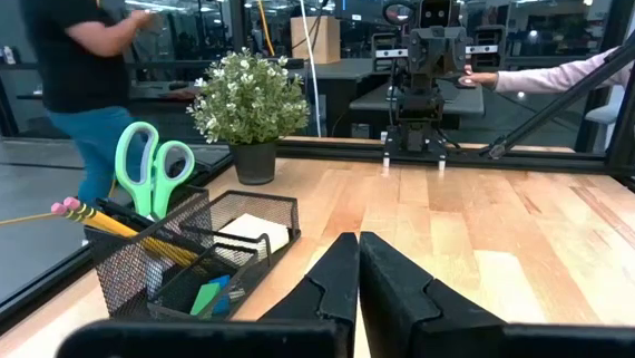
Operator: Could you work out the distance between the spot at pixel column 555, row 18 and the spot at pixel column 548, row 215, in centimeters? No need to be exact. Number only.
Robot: 296
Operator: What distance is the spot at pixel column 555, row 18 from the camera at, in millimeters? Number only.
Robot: 2732
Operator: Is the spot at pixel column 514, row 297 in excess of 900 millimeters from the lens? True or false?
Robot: false
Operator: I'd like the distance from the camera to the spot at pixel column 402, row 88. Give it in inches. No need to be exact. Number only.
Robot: 27
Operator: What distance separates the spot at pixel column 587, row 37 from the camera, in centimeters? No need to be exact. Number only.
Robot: 273
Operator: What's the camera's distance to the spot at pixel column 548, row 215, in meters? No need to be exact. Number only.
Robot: 0.51
